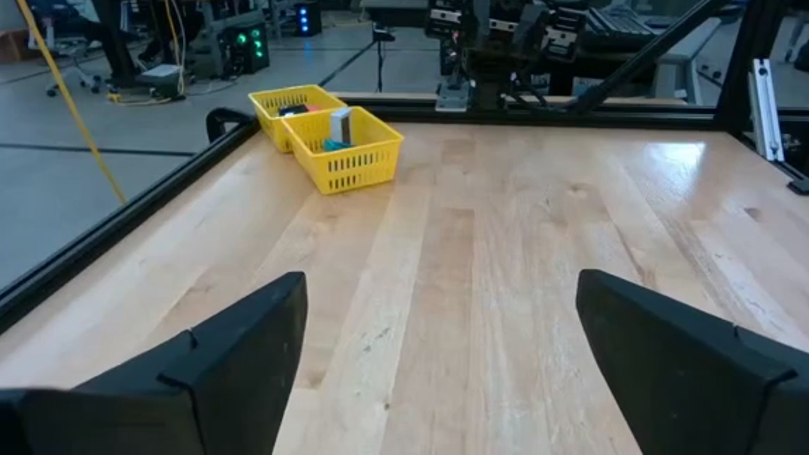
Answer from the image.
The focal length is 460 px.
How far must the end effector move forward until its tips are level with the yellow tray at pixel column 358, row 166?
~40.9 cm

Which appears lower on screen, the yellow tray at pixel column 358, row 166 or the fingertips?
The fingertips

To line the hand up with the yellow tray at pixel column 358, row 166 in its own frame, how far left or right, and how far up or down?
Left 5.7 cm and down 8.0 cm

